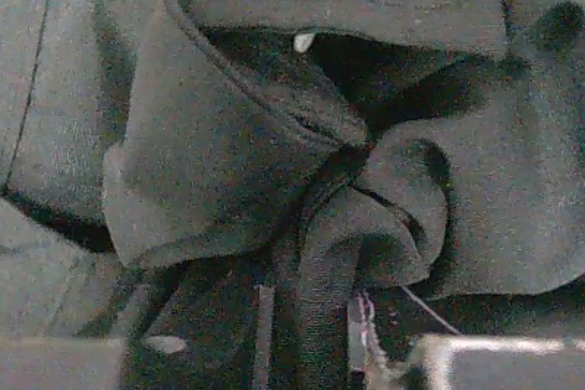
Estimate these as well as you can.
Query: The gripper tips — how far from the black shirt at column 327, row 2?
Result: The distance separating the black shirt at column 327, row 2 from the fingertips is 7.6 cm.
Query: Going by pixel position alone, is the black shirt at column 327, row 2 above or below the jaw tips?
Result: In the 2D image, the black shirt at column 327, row 2 is above the jaw tips.
